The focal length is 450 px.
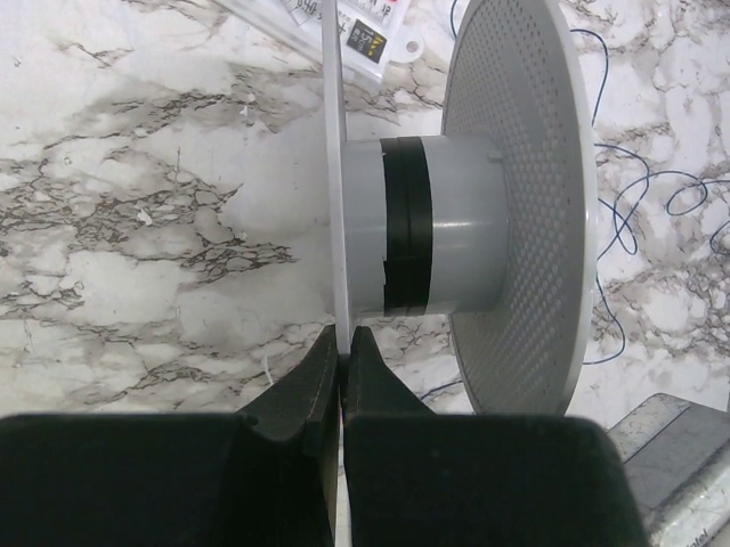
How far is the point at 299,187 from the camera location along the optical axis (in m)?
0.29

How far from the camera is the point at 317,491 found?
0.06 m

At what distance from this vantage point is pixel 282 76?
278 millimetres

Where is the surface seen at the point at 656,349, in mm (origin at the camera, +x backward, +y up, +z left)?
(-475, -75, -309)

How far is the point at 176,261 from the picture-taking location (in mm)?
262

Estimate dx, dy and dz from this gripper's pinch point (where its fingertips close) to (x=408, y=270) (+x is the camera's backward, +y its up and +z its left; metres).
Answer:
(-0.004, 0.022, -0.020)

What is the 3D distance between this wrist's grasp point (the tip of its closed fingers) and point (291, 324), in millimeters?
155

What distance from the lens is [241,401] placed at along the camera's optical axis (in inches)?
11.31

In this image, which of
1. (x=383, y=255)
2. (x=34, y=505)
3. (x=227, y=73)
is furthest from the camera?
(x=227, y=73)

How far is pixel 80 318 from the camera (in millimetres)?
244

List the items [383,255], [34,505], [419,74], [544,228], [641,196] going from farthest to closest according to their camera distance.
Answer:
[641,196] > [419,74] > [383,255] > [544,228] > [34,505]

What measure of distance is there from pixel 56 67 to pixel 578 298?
26.9cm

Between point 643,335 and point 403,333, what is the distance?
0.29m

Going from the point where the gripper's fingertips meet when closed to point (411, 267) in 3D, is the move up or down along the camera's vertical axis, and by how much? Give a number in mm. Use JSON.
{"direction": "up", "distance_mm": 23}

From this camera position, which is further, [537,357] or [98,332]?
[98,332]

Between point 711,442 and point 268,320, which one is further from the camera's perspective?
point 268,320

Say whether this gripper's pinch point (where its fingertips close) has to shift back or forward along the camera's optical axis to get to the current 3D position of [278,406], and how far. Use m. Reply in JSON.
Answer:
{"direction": "back", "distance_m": 0.068}

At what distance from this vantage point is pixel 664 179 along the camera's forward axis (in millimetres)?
452

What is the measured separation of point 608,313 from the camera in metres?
0.43

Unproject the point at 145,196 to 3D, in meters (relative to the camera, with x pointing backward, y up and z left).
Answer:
(-0.252, 0.047, 0.127)

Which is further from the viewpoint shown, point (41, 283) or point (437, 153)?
point (41, 283)

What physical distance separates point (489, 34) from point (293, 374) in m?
0.13

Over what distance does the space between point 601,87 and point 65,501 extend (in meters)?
0.47

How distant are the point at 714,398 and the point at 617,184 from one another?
316 mm

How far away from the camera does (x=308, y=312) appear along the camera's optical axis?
0.30m

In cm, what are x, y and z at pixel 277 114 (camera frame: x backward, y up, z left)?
(-27.9, 10.3, 5.7)

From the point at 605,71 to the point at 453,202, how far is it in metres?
0.36
